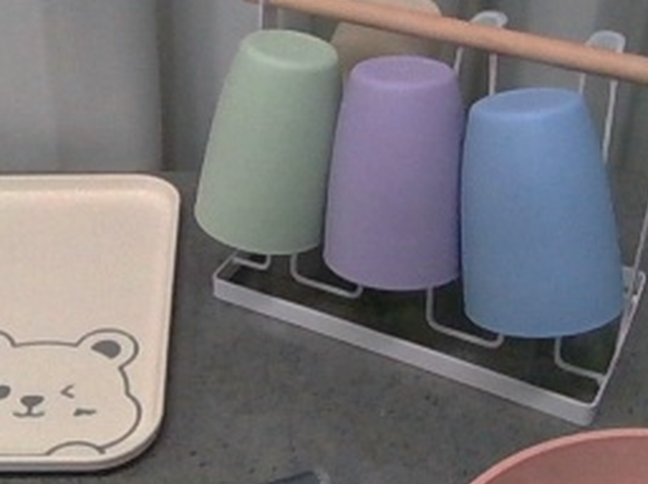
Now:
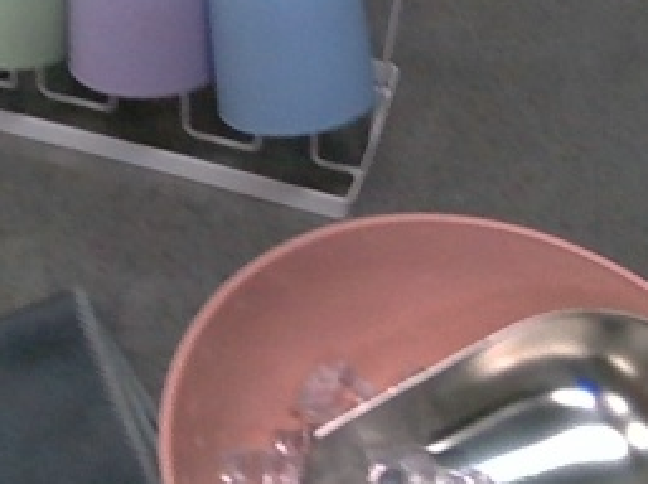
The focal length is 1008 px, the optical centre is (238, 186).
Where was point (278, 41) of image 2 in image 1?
[528, 246]
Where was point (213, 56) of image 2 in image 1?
[461, 256]
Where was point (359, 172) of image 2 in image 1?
[604, 379]
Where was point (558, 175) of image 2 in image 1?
out of view
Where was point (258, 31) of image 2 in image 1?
[509, 235]
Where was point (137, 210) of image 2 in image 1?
[378, 397]
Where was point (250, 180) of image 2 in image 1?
[491, 377]
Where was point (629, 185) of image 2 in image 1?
out of view
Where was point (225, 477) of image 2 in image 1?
out of view
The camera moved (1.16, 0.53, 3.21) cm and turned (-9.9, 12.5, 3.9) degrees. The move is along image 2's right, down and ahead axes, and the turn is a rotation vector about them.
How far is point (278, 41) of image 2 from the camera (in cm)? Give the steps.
In image 1: (528, 246)
Lens distortion: small
With the camera's turn undone = (528, 246) rotated by (9.9, -12.5, -3.9) degrees = (299, 60)
Shift in x = 299 − 278 = 21 px
Pixels from centre = 299 − 238 = 61 px
Depth = (focal length × move right − pixels from centre × move ahead) / shift = (1008 × 1.16 − 61 × 3.21) / 21 = (1169.28 − 195.81) / 21 = 973.47 / 21 = 46.4 cm
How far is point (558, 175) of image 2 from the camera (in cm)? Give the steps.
In image 1: out of view, so can't triangulate
Estimated depth ≈ 57.6 cm
